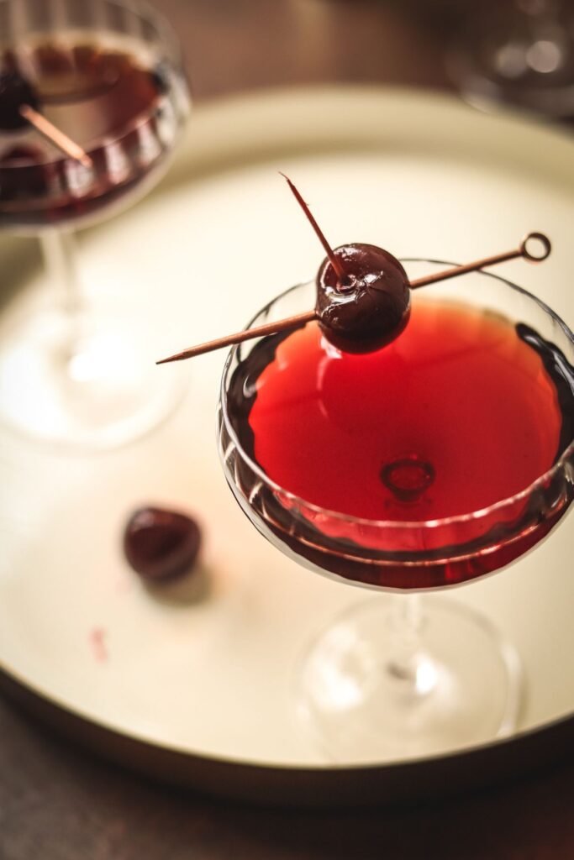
Looking at this photo, is the glass foot at (408, 682) farther from the camera than the metal cocktail skewer at (414, 285)? Return a boolean. true
Can you tell how far the maraschino cherry at (359, 293) is from the camera? Answer in a sentence. The camera is 16.1 inches from the maraschino cherry at (359, 293).
Estimate how far from the lens the glass stem at (65, 281) is. Tell me briefly. Roughly 23.3 inches from the viewpoint.
Depth estimate for the point at (171, 694), please. Answer in a sentence. It's about 19.5 inches away.
How far is the point at (402, 227) located from the glass foot at (408, 682)? Answer in a sentence. I'd say 7.0 inches.
distance from camera to the point at (402, 227)? Answer in a sentence. Its depth is about 24.0 inches.
